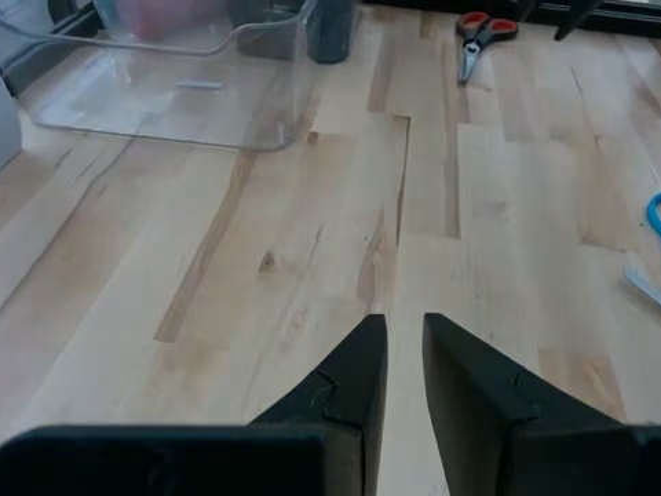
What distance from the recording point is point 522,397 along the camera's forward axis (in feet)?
0.206

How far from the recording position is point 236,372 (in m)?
0.243

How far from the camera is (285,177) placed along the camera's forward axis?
0.355m

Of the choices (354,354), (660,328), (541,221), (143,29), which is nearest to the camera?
(354,354)

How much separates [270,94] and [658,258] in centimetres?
33.3

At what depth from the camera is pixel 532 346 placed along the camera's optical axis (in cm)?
25.3

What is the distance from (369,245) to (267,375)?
0.112 meters

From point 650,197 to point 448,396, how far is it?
362 millimetres

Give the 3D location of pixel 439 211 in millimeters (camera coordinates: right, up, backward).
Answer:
(82, 27, -330)

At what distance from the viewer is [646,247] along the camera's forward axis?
307mm

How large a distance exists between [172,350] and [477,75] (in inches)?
16.36

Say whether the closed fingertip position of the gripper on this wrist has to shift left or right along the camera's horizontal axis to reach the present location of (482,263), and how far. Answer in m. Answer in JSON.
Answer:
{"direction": "right", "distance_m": 0.085}

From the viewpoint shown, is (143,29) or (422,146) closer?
(422,146)

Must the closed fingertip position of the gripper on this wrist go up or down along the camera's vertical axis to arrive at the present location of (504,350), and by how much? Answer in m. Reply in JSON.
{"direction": "down", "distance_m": 0.039}

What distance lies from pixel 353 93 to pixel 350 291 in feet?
0.799

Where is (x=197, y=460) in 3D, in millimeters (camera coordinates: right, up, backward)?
(-10, -17, -36)

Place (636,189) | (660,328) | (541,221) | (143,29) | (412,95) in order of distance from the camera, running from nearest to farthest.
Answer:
1. (660,328)
2. (541,221)
3. (636,189)
4. (412,95)
5. (143,29)

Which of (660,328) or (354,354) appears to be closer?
(354,354)

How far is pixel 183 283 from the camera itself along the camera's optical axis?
28.4 centimetres

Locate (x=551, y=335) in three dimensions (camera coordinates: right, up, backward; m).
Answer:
(0.133, -0.053, -0.258)

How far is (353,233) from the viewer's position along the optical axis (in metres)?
0.314

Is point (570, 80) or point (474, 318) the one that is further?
point (570, 80)

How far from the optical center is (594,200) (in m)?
0.340

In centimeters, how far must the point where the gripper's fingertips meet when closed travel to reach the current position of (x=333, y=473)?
7.5

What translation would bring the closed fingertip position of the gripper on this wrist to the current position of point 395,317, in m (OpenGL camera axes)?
(0.021, -0.022, -0.158)

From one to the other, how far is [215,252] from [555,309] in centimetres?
22.2

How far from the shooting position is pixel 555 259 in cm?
29.8
